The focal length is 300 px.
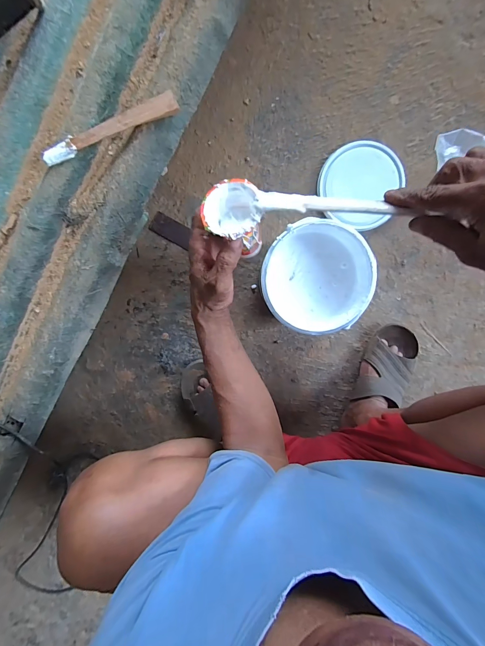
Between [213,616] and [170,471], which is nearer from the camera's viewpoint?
[213,616]

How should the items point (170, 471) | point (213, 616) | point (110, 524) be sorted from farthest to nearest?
point (170, 471)
point (110, 524)
point (213, 616)

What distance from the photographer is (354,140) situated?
2.066ft

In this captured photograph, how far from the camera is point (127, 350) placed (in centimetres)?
69.9

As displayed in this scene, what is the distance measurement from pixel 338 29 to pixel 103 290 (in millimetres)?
680

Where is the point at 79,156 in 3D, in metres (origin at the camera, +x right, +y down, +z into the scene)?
(-0.244, -0.249, 0.452)

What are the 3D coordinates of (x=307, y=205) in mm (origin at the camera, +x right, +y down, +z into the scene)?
(69, -124, 319)

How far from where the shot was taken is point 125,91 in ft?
1.49

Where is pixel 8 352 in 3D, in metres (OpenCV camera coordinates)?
(-0.391, 0.049, 0.506)

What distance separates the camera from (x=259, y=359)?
0.70 meters

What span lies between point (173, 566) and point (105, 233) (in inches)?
16.93

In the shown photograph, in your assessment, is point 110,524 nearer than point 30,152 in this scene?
Yes

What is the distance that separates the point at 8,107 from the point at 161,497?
560mm

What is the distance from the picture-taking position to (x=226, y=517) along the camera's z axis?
0.934 ft

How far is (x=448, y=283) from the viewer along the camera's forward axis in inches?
26.19

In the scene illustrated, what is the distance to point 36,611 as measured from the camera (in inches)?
31.60

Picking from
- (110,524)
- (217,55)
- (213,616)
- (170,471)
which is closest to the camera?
(213,616)

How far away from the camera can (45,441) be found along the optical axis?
0.75 metres

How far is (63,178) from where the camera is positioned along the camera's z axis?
0.45 meters

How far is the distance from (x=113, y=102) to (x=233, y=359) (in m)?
0.42

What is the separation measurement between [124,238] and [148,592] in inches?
17.43

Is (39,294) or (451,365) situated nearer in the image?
(39,294)

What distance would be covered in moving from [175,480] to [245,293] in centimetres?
42.0
